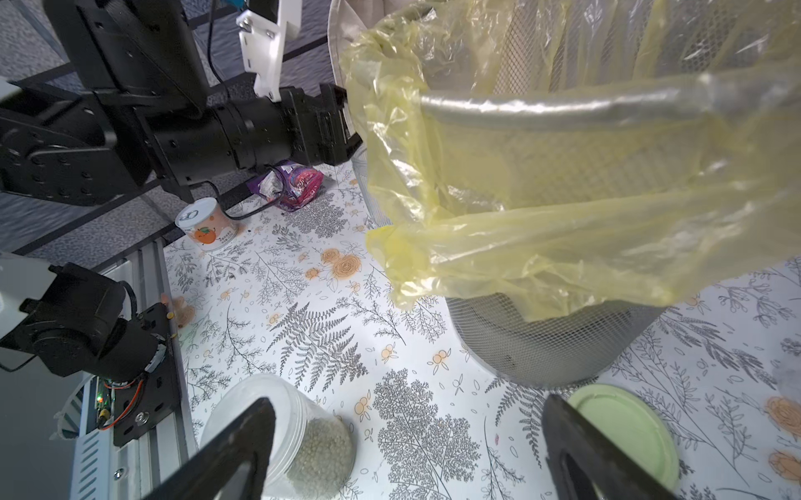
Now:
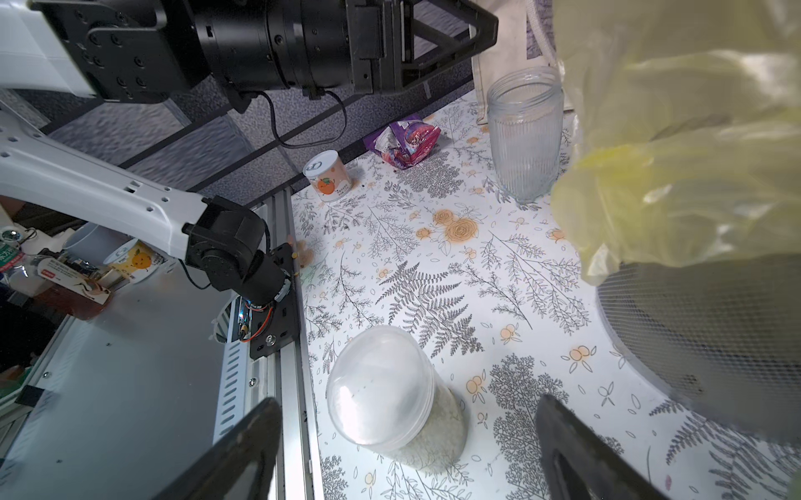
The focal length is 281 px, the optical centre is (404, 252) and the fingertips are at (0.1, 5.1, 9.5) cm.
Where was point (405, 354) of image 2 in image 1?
[277, 397]
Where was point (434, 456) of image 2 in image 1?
[327, 483]
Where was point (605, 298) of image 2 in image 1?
[454, 309]
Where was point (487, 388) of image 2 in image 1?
[372, 405]
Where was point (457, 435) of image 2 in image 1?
[345, 456]
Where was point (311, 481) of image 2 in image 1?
out of view
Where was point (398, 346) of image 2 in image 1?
[269, 392]
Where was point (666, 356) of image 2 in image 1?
[493, 345]
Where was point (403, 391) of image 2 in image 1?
[279, 434]
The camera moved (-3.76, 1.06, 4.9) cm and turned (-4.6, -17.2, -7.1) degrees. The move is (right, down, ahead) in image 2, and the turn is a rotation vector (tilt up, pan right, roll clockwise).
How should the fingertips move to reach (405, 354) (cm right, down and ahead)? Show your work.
Match in image 1: (277, 397)
Lens distortion: small
Without the rotation = (277, 397) rotated by (4.6, 17.2, 7.1) degrees = (358, 349)
Disparity in x = 358 - 405 = -47 px
Pixels from centre = 358 - 404 = -46 px
Depth = (focal length * move right - pixels from centre * move ahead) / disparity = (281 * (-3.76) - (-46) * 4.9) / (-47) = (-1056.56 - (-225.4)) / (-47) = -831.16 / (-47) = 17.7 cm
Right of the camera ≈ 0.1 cm
Down from the camera ≈ 6.1 cm
Offset = (right, down, depth) - fingertips = (0.1, 6.1, 17.7) - (0.1, 5.1, 9.5) = (0.0, 1.0, 8.2) cm
Between the fingers? no
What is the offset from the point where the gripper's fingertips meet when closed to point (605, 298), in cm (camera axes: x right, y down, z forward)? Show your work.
Match in image 1: (454, 309)
Lens distortion: small
Without the rotation = (454, 309) rotated by (4.6, 17.2, 7.1) degrees = (540, 302)
Disparity in x = 540 - 605 = -65 px
Pixels from centre = 540 - 404 = 136 px
Depth = (focal length * move right - pixels from centre * move ahead) / disparity = (281 * (-3.76) - 136 * 4.9) / (-65) = (-1056.56 - 666.4) / (-65) = -1722.96 / (-65) = 26.5 cm
Right of the camera ≈ 19.0 cm
Down from the camera ≈ 4.1 cm
Offset = (right, down, depth) - fingertips = (19.0, 4.1, 26.5) - (0.1, 5.1, 9.5) = (18.9, -1.0, 17.0) cm
Between the fingers? no
